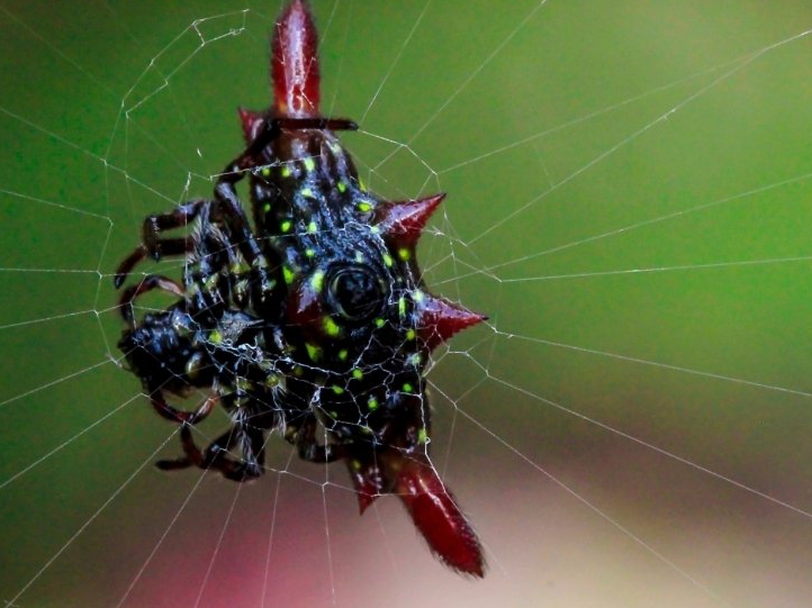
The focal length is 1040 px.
**Question:** How long is the spider from one end to the other? Tell me briefly.
**Answer:** The longest side of the spider is approximately 1.2 centimetres.

